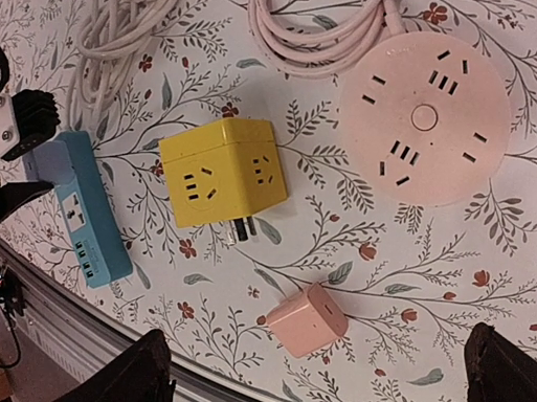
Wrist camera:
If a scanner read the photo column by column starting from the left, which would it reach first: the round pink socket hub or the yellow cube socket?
The yellow cube socket
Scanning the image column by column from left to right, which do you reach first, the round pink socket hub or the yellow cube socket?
The yellow cube socket
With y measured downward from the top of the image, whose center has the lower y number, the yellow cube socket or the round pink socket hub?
The round pink socket hub
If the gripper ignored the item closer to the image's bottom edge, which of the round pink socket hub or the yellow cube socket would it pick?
The round pink socket hub
